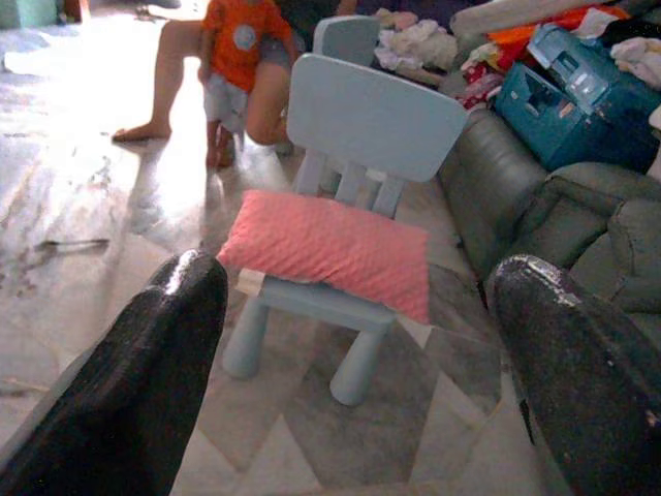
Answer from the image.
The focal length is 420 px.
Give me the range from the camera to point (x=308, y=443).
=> Estimated at 87.8 cm.
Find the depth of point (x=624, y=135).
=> The depth is 106.0 cm.
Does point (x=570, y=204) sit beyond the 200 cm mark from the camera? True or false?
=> false
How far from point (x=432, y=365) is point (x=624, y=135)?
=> Looks like 74.8 cm.
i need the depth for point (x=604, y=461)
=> Approximately 6.7 cm.
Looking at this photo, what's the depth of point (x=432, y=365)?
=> Roughly 111.7 cm.
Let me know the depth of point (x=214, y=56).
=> Point (x=214, y=56) sits about 142.0 cm away.
